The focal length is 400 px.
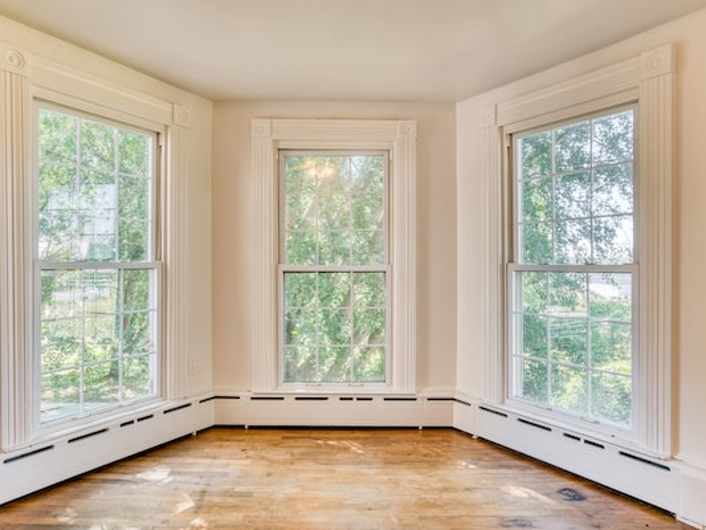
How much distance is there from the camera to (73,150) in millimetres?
2418

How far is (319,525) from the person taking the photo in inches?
77.7

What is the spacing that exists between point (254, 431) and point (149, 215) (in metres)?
1.83

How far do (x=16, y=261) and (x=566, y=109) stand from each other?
3373 mm

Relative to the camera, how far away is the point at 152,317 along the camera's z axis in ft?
9.41

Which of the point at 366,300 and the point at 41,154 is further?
the point at 366,300

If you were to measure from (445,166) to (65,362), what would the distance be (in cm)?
299

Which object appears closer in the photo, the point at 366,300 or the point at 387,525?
the point at 387,525

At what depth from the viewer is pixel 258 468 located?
253cm

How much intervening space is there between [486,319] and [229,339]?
201 centimetres

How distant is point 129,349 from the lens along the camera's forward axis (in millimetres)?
2726

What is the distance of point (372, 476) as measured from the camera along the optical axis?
2.46 meters

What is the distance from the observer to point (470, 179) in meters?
3.20

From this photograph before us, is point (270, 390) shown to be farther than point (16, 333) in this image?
Yes

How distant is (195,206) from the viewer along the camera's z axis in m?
3.08

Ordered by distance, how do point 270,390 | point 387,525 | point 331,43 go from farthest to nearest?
point 270,390 → point 331,43 → point 387,525

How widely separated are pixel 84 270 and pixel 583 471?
3319mm

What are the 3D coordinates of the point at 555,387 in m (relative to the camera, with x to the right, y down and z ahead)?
(1.34, 0.81, 2.75)

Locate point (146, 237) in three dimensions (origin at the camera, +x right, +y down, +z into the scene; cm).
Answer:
(-150, -20, 284)

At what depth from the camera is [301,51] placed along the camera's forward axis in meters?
2.45

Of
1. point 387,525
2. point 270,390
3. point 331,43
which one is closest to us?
point 387,525

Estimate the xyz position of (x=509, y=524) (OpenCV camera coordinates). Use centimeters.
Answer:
(77, 129, 205)

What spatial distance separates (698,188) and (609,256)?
21.0 inches
